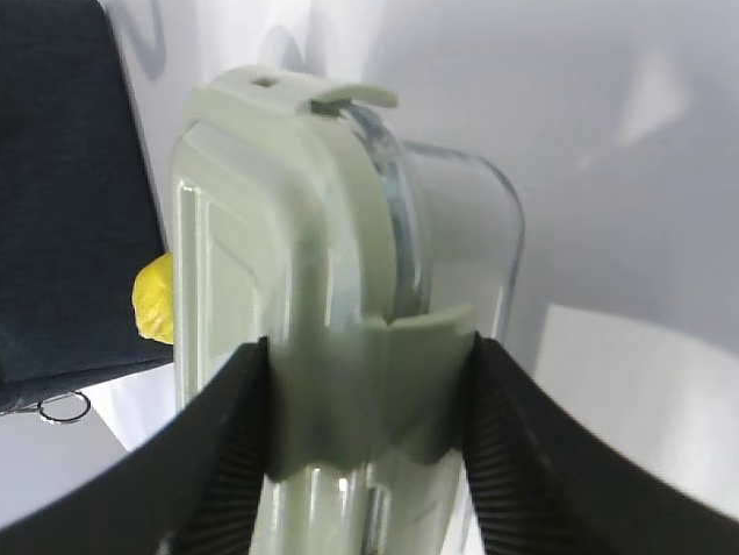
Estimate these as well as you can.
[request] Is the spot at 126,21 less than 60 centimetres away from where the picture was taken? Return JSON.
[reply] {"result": true}
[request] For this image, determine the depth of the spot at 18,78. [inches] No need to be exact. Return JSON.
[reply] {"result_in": 12}
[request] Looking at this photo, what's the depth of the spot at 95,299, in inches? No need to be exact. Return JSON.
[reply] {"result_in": 13}
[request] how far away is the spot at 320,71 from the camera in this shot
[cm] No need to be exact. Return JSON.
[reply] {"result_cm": 20}
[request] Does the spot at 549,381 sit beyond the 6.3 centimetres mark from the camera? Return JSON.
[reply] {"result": true}
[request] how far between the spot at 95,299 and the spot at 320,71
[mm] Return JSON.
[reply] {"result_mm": 203}
